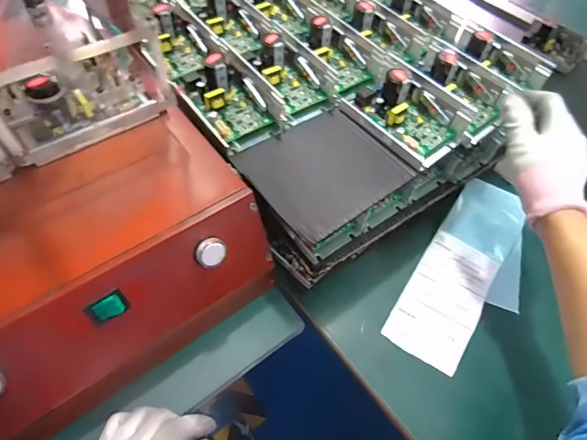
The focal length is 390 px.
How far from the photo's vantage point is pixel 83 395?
1.213 feet

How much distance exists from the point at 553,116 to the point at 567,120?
0.053ft

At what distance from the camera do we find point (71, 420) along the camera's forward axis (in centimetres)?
38.4

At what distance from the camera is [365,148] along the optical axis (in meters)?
0.452

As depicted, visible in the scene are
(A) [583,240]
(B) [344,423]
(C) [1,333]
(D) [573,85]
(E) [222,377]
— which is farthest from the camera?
(D) [573,85]

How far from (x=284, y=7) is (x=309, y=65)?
157 millimetres

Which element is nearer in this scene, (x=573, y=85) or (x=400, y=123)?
(x=400, y=123)

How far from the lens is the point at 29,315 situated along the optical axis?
309 millimetres

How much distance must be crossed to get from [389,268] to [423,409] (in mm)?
173

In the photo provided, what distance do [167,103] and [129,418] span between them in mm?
309

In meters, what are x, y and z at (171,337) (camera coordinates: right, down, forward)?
(-0.124, 0.120, 0.397)

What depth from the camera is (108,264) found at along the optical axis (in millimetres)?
334

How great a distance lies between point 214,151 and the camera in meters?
0.420

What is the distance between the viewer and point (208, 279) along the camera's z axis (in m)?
0.385

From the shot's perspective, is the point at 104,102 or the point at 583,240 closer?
the point at 583,240

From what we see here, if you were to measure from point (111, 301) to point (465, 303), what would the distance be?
40.6 cm

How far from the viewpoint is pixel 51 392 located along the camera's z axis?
0.349 m

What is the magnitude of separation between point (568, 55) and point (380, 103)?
2.085 feet

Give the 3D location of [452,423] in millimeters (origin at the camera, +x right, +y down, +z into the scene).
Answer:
(179, 229, 438)

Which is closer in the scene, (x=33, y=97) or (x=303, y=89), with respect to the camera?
(x=33, y=97)

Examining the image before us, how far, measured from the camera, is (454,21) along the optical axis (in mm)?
537

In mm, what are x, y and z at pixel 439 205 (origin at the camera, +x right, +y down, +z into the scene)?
(207, -21, 552)

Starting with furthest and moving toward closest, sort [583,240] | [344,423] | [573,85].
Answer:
[573,85], [344,423], [583,240]
